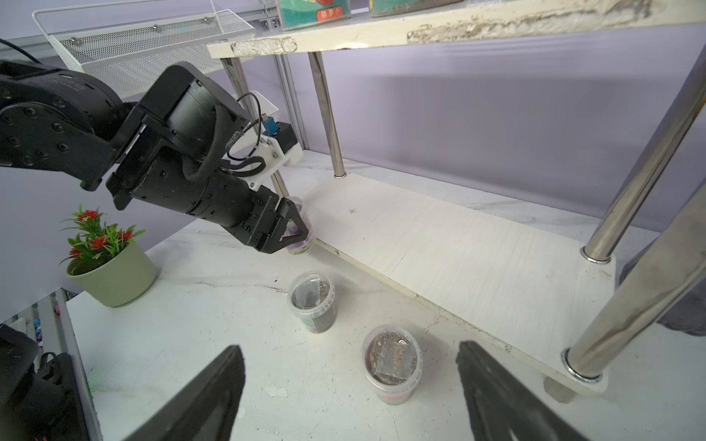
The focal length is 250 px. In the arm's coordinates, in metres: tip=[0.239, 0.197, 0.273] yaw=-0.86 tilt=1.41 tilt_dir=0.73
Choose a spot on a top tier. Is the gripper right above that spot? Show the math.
Top tier: pixel (382, 36)
Going straight down, the gripper lands: below the picture
Gap right in the picture ~ 0.036 m
Gap up in the picture ~ 0.159 m
Picture right, in the arm's axes = (cos(yaw), sin(yaw)) = (cos(-0.86), sin(-0.86)) = (0.652, -0.758)
Picture up, in the arm's axes = (-sin(yaw), cos(yaw)) = (0.758, 0.652)
Move = gap right * picture right + gap up * picture up = 0.036 * (0.652, -0.758) + 0.159 * (0.758, 0.652) = (0.144, 0.076) m
Target = tip + move = (0.239, 0.197) + (0.144, 0.076) = (0.383, 0.273) m
Distance to move = sqrt(0.144**2 + 0.076**2) = 0.163 m
Lined up (within 0.02 m)? 0.163 >= 0.02, so no
